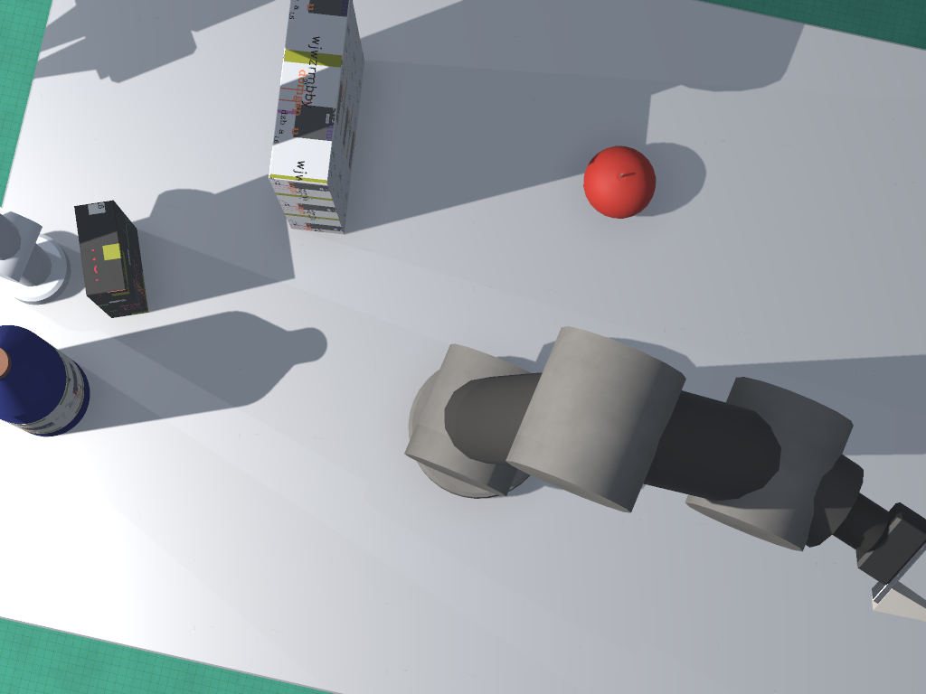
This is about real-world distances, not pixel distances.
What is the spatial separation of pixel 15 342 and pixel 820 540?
30.39 inches

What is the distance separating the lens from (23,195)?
2736mm

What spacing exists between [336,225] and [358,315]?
0.10m

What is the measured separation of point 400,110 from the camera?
2.74 metres

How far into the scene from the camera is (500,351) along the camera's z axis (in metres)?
2.71

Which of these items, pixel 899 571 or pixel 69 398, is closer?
pixel 899 571

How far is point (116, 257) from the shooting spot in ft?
8.36

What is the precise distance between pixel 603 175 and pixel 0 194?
1.27m

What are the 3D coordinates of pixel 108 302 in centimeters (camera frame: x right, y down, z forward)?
(-35.3, -4.5, 260.9)

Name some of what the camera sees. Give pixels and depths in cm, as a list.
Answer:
- box (110, 259): 254.9 cm

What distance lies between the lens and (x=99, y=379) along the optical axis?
106.81 inches

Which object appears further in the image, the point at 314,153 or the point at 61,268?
the point at 61,268

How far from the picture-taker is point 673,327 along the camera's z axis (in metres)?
2.71

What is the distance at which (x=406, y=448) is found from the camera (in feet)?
8.49

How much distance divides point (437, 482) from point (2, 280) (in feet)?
1.62

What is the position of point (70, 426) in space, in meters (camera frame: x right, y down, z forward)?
(-0.403, 0.081, 2.687)

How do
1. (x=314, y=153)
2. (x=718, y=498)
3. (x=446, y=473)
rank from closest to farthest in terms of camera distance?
(x=718, y=498) < (x=314, y=153) < (x=446, y=473)

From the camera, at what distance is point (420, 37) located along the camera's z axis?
9.029 feet
